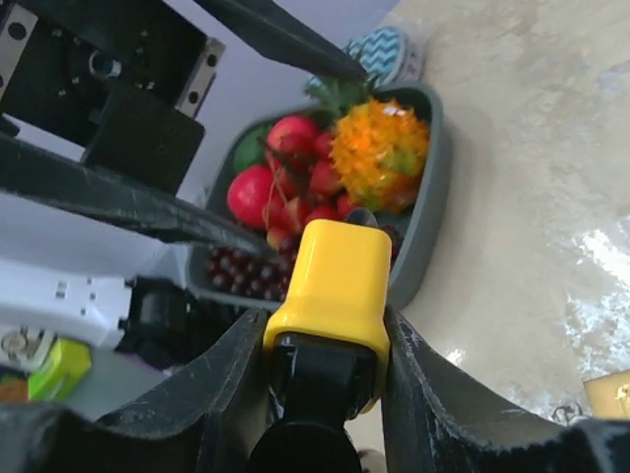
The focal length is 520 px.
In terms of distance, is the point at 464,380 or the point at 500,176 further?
the point at 500,176

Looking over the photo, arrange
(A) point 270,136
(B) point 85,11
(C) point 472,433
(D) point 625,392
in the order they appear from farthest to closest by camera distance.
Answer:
(A) point 270,136 → (D) point 625,392 → (B) point 85,11 → (C) point 472,433

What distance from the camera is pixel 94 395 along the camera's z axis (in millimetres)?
817

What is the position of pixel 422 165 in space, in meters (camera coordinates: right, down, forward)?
(0.099, -0.065, 0.473)

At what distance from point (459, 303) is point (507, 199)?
105mm

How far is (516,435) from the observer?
0.196 ft

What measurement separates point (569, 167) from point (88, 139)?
384 millimetres

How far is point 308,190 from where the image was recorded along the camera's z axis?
564 mm

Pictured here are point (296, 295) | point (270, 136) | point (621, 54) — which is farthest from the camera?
point (270, 136)

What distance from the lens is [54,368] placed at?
835 millimetres

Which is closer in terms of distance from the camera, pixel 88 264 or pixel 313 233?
pixel 313 233

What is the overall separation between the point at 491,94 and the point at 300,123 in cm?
21.6

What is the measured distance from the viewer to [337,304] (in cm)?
11.7

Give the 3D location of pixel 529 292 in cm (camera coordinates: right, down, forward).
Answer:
(17.7, 4.6, 41.7)

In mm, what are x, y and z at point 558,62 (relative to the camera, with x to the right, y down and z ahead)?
(235, -168, 491)

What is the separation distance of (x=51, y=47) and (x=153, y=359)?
1.392 ft

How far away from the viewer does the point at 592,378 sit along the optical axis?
1.180 ft

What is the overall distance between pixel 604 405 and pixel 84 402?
76.9cm

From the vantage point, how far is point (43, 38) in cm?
19.3

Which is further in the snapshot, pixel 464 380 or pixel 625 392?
pixel 625 392

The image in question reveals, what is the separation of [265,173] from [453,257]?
26.5 centimetres

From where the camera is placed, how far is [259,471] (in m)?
0.095

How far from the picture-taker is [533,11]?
539 mm
